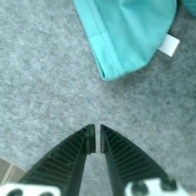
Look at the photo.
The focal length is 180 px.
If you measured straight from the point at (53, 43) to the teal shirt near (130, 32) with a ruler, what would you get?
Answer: 71mm
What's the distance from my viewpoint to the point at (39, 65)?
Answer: 178mm
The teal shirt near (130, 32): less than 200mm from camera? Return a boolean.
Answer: true
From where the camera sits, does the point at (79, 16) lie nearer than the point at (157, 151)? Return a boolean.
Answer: true
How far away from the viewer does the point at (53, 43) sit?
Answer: 170mm
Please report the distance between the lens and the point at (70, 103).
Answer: 185mm
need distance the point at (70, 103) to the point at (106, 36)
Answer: 73mm
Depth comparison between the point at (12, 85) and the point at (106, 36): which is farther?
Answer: the point at (12, 85)
